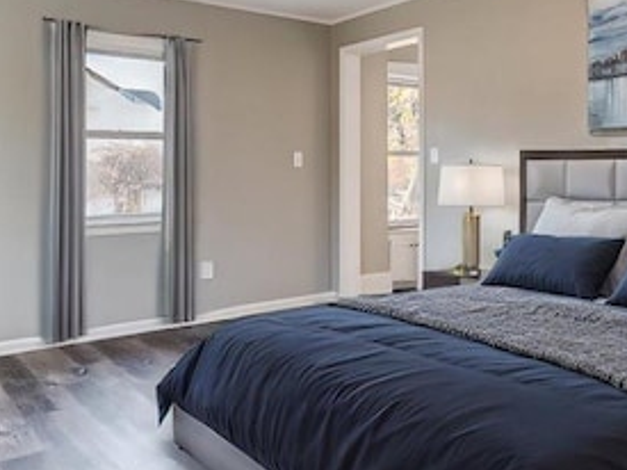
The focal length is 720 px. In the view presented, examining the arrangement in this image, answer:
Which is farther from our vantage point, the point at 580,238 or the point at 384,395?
the point at 580,238

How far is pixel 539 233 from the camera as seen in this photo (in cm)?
383

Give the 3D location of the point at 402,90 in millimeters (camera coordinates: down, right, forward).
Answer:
(-1492, 922, 7183)

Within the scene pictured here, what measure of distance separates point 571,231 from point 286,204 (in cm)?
293

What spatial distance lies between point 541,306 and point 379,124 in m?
4.11

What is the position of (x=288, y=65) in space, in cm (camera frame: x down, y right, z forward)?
(-146, -20, 606)

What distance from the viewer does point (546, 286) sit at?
3.44m

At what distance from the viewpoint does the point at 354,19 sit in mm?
6004

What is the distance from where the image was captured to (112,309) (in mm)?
5428

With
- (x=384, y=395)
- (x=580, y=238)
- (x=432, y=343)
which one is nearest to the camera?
(x=384, y=395)

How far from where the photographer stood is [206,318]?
19.0 feet

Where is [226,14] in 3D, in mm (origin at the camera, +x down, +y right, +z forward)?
(-1767, -680, 5688)

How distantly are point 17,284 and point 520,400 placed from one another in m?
3.96

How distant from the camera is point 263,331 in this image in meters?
2.90

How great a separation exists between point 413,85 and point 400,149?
706 mm

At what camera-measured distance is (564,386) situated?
2024 mm

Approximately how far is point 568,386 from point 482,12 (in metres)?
3.35

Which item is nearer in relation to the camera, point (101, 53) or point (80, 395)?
point (80, 395)

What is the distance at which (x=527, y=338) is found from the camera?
2500 mm

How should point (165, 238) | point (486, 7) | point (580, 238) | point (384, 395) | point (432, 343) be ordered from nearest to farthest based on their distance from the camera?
point (384, 395), point (432, 343), point (580, 238), point (486, 7), point (165, 238)

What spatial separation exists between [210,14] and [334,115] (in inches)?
54.0

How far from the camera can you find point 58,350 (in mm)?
5031

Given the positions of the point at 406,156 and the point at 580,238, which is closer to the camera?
the point at 580,238
